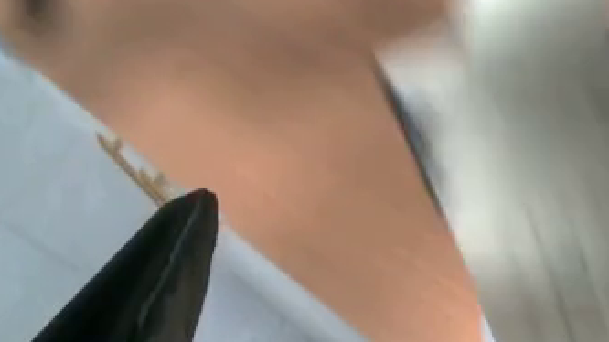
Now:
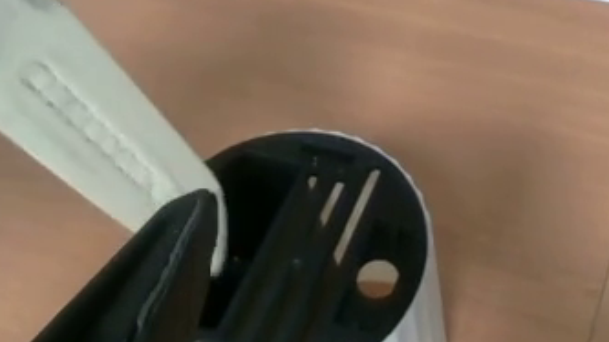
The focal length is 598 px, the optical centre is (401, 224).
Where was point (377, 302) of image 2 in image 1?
out of view
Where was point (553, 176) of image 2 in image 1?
out of view
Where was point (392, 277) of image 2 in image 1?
out of view
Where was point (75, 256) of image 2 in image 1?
[331, 129]
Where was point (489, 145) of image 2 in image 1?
out of view
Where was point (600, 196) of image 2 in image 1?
out of view
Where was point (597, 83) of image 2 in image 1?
out of view
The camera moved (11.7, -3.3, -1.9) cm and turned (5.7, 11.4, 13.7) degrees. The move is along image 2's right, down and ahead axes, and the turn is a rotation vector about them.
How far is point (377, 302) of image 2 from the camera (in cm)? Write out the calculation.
Match in image 1: out of view, so can't triangulate
Depth ≈ 28.1 cm
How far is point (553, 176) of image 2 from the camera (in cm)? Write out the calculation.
Match in image 1: out of view, so can't triangulate
Depth ≈ 55.0 cm
